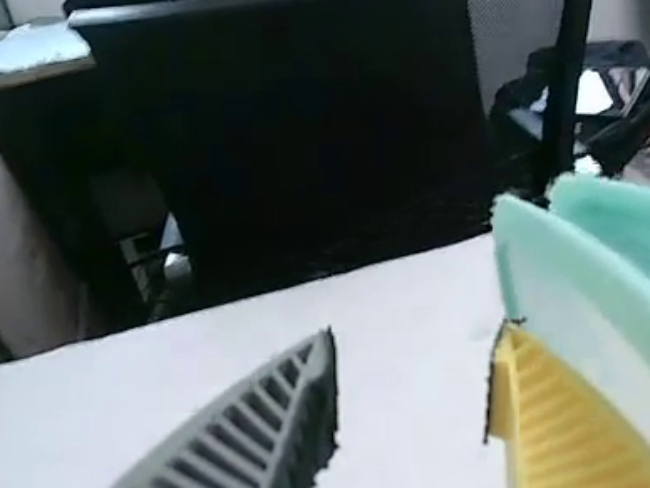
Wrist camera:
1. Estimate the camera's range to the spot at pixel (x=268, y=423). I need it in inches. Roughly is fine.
4 in
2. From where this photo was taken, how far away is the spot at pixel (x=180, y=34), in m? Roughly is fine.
0.58 m
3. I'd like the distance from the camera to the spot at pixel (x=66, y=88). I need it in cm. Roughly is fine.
147 cm
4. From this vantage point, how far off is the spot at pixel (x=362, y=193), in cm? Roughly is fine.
74 cm
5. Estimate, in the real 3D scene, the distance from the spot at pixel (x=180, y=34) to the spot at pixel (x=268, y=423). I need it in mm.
520 mm
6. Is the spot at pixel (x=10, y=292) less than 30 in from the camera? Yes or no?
No
